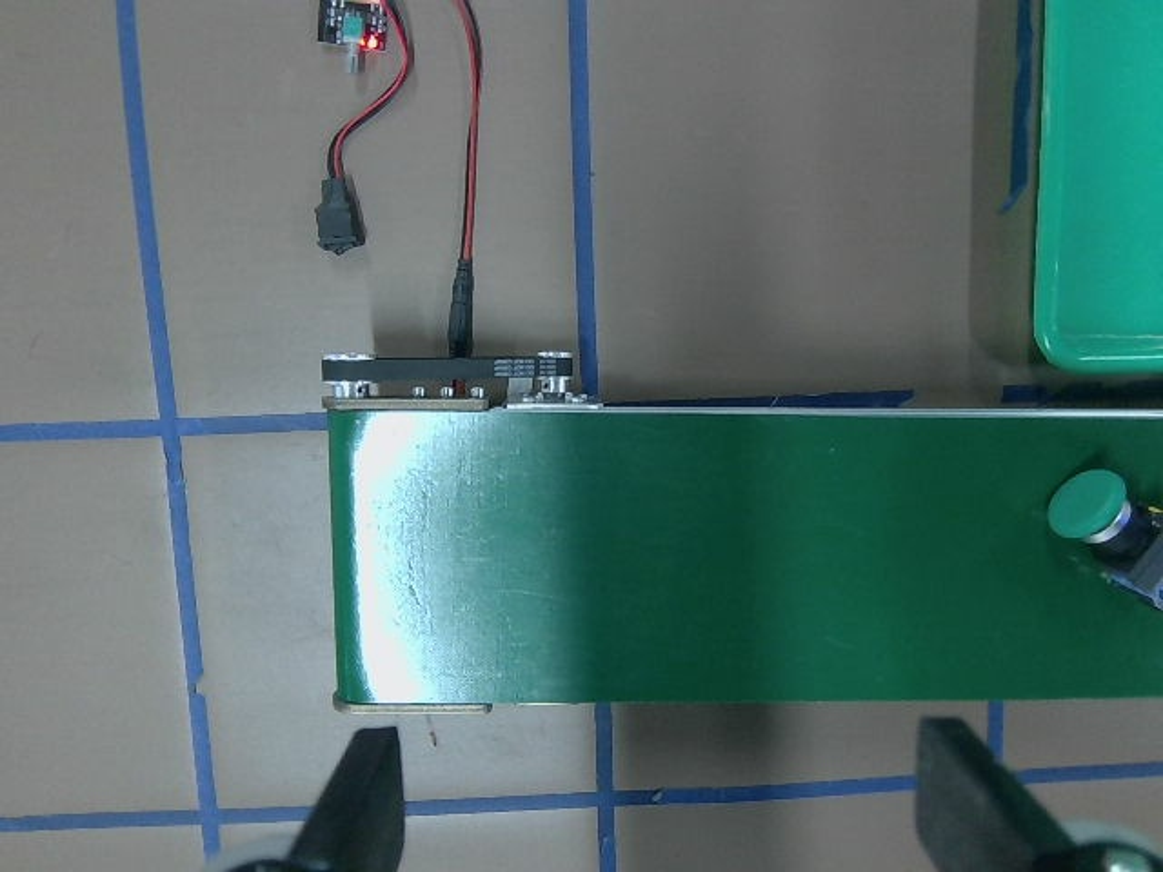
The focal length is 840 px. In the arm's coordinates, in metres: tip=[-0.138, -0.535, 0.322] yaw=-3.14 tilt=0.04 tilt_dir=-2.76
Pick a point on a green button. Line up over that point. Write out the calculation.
Green button: pixel (1083, 507)
Going straight down, the gripper lands at: (597, 504)
Error right in the picture ≈ 0.241 m
Error up in the picture ≈ -0.006 m
Picture right, in the arm's axes = (cos(yaw), sin(yaw)) = (cos(-3.14), sin(-3.14)) = (-1.000, -0.002)
Picture up, in the arm's axes = (-sin(yaw), cos(yaw)) = (0.002, -1.000)
Move = error right * picture right + error up * picture up = 0.241 * (-1.000, -0.002) + (-0.006) * (0.002, -1.000) = (-0.241, 0.006) m
Goal = tip + move = (-0.138, -0.535) + (-0.241, 0.006) = (-0.379, -0.529) m
Distance to move = sqrt((-0.241)^2 + 0.006^2) = 0.241 m
Already lined up (within 0.02 m)? 0.241 >= 0.02, so no
